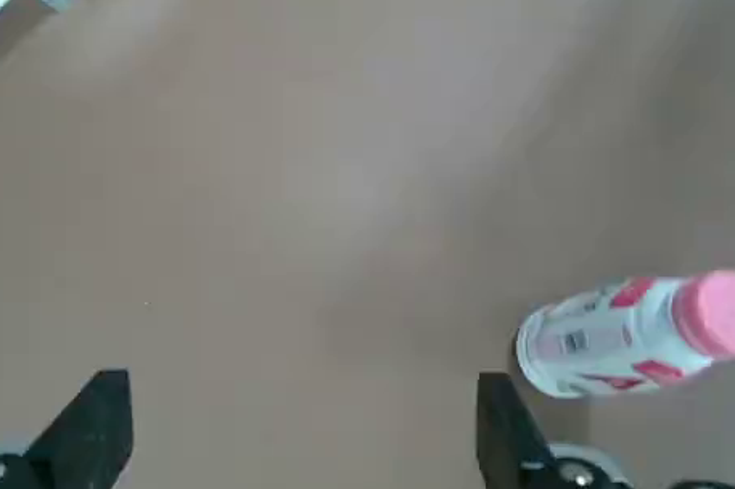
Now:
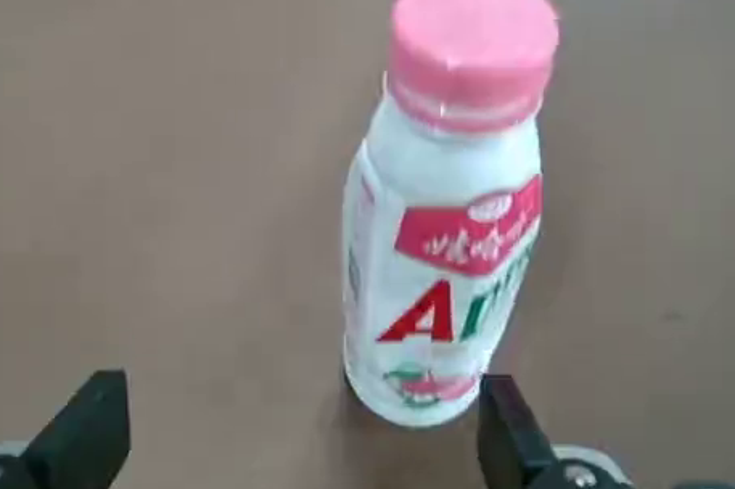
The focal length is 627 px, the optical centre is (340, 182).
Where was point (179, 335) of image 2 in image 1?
[409, 303]
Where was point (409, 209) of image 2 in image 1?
[649, 358]
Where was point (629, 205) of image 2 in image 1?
[708, 270]
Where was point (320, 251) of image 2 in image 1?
[502, 260]
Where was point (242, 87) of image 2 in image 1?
[453, 102]
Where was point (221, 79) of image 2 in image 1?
[437, 89]
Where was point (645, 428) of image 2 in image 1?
[677, 421]
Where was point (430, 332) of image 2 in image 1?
[610, 383]
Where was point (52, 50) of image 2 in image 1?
[301, 24]
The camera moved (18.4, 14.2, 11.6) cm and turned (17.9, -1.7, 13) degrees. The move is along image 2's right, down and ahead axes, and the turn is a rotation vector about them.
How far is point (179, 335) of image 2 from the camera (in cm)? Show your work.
In image 1: (409, 303)
Lens distortion: small
With the camera's turn undone = (409, 303) rotated by (-17.9, 1.7, -13) degrees = (490, 502)
Shift in x = 490 - 179 = 311 px
Pixels from centre = 490 - 340 = 150 px
Depth = (focal length × move right - pixels from centre × move ahead) / shift = (627 × 18.4 - 150 × 11.6) / 311 = (11536.8 - 1740) / 311 = 9796.8 / 311 = 31.5 cm
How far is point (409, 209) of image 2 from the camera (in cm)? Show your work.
In image 1: (649, 358)
Lens distortion: small
With the camera's turn undone = (649, 358) rotated by (-17.9, 1.7, -13) degrees = (777, 507)
Shift in x = 777 - 409 = 368 px
Pixels from centre = 777 - 340 = 437 px
Depth = (focal length × move right - pixels from centre × move ahead) / shift = (627 × 18.4 - 437 × 11.6) / 368 = (11536.8 - 5069.2) / 368 = 6467.6 / 368 = 17.6 cm
